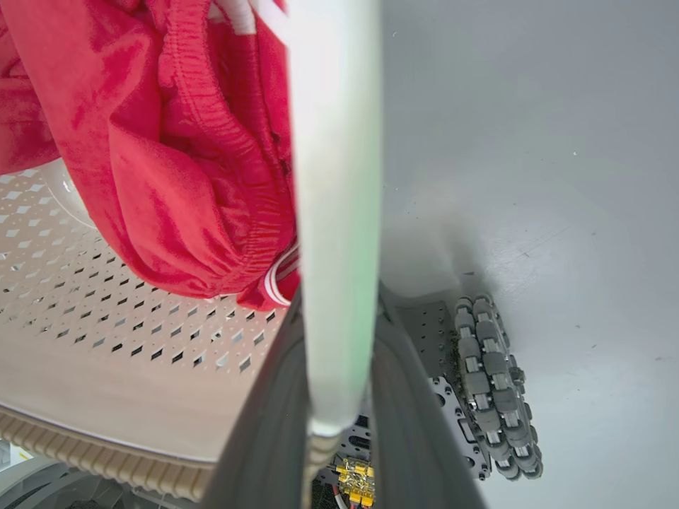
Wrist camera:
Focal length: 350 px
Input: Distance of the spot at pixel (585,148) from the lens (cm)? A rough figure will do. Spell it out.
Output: thirty-eight centimetres
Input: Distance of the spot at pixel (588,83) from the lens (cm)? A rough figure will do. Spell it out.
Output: thirty-five centimetres
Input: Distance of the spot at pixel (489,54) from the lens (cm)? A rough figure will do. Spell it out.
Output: thirty-six centimetres
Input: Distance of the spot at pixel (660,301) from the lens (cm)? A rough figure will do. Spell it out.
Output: forty-one centimetres
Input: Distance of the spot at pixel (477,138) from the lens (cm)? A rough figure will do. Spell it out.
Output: forty centimetres
